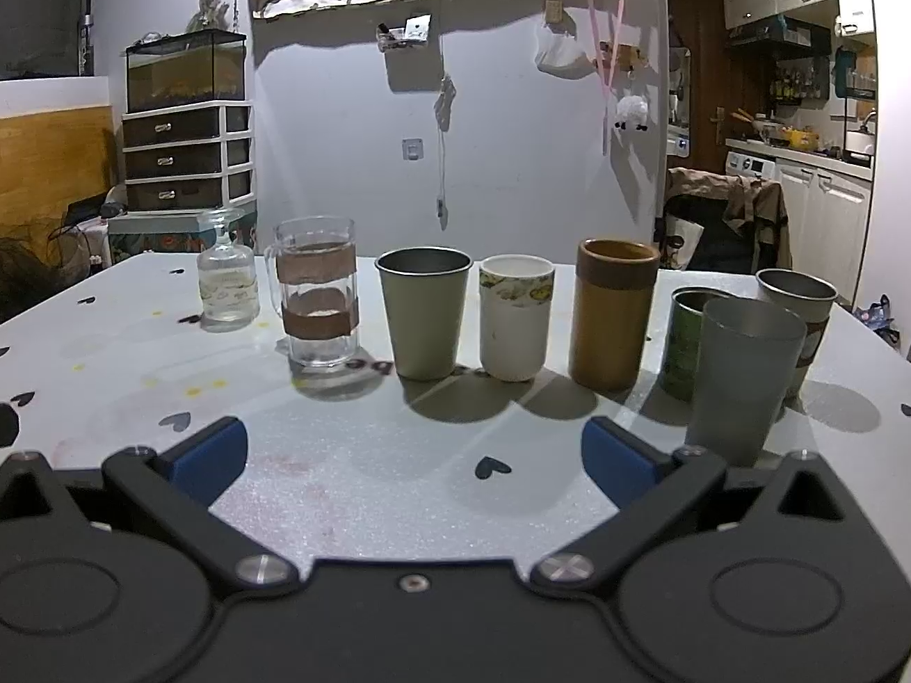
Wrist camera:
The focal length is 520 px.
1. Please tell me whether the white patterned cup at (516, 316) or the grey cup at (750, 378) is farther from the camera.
white patterned cup
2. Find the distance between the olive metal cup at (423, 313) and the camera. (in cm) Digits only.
41.3
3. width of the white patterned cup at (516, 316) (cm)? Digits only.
5.7
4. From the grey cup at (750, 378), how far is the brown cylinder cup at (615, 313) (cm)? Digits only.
13.9
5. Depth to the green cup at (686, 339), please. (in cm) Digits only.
37.7
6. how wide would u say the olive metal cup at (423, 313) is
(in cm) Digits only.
6.4
